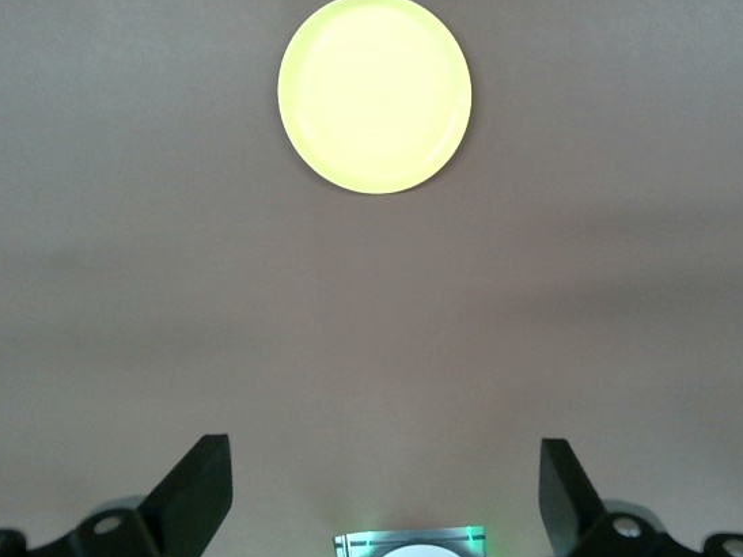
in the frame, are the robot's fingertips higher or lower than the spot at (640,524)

Higher.

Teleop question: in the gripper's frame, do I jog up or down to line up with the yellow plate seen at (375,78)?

up

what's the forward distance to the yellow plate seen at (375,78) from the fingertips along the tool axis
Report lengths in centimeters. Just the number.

37.2

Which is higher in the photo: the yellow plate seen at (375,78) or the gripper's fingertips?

The yellow plate seen at (375,78).

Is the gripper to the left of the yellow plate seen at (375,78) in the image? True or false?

False.

